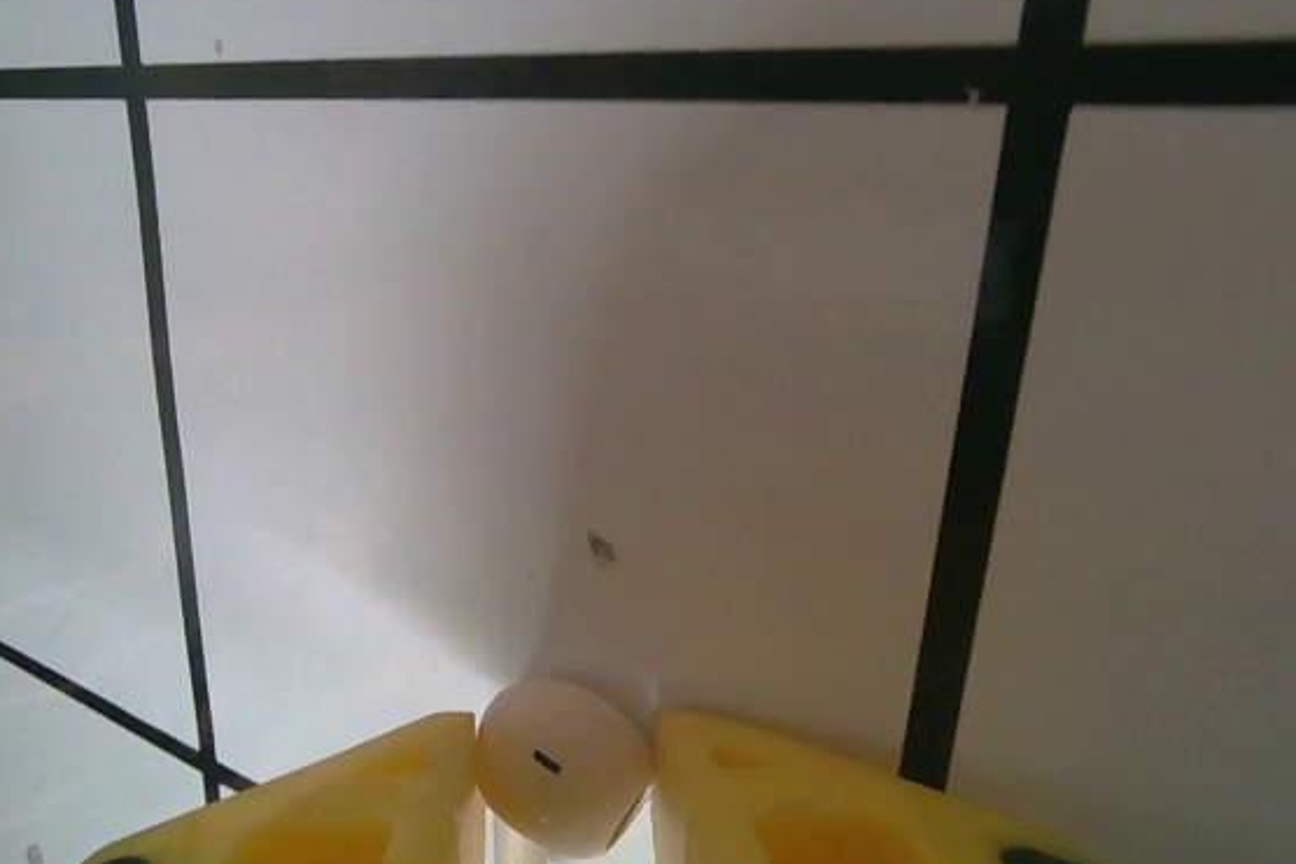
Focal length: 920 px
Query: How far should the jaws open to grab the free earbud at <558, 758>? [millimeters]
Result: I'd say 18 millimeters.
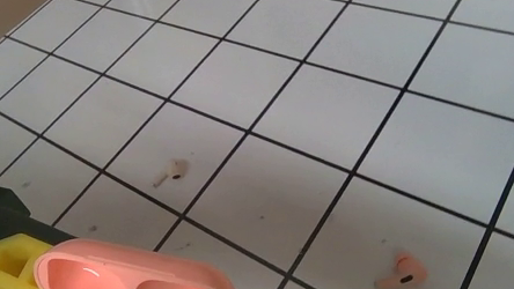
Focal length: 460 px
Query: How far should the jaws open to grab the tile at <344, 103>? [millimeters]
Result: I'd say 90 millimeters.
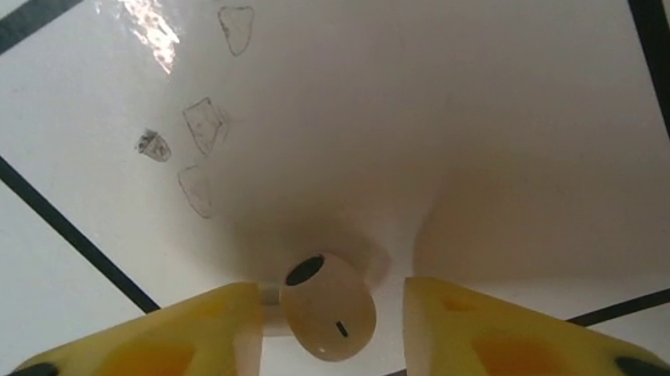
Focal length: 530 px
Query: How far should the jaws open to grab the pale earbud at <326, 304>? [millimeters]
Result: I'd say 18 millimeters.
